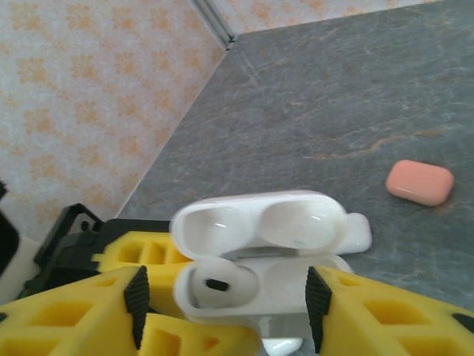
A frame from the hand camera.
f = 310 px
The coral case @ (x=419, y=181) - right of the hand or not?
Yes.
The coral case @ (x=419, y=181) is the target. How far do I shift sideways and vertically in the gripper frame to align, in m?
right 0.207 and down 0.087
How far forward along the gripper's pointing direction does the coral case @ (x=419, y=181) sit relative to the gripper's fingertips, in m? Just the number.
0.217
